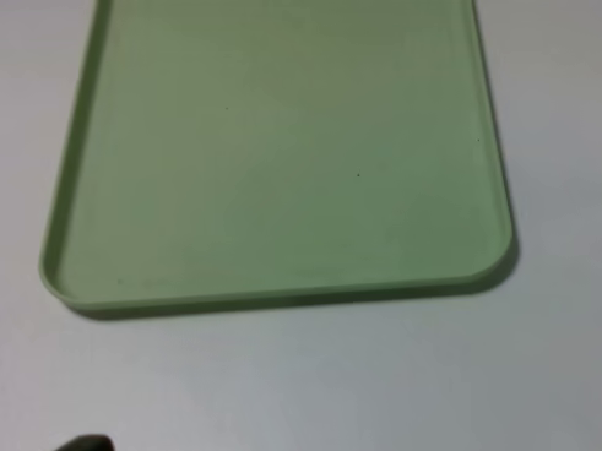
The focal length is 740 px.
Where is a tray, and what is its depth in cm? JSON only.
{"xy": [283, 161], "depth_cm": 47.3}
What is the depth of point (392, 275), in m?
0.426
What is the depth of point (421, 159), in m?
0.470
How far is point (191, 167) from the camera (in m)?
0.473
